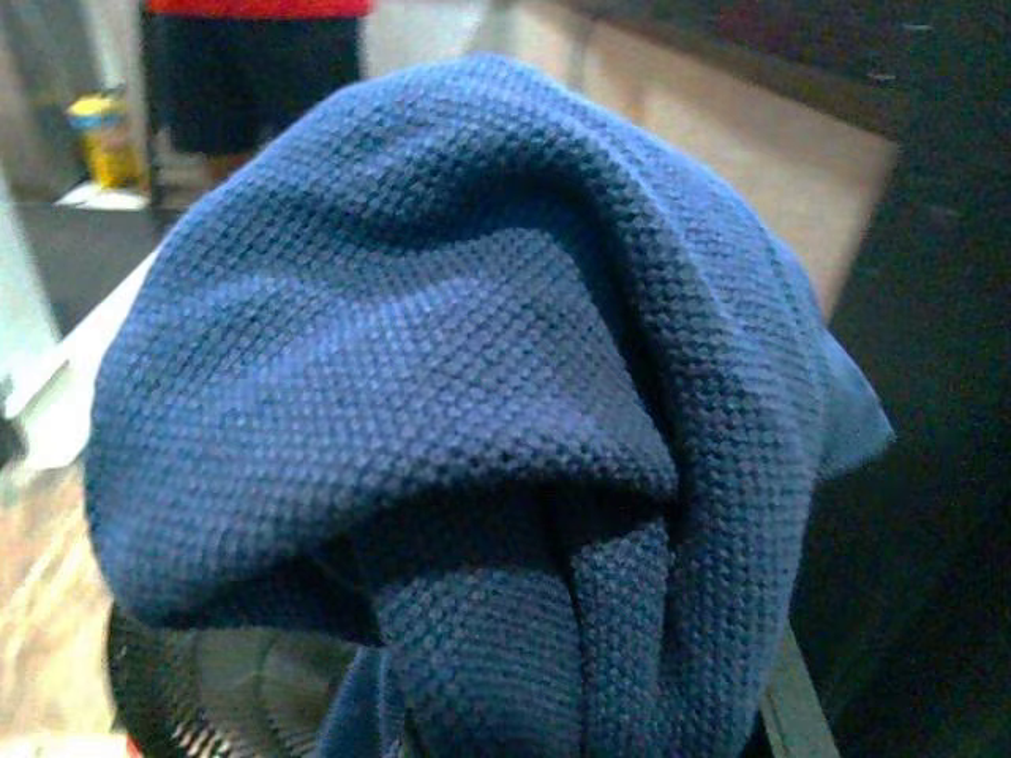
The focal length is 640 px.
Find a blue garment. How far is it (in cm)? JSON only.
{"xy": [473, 397], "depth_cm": 5.6}
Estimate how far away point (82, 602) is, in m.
0.89
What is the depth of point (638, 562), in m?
0.06
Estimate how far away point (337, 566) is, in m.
0.06
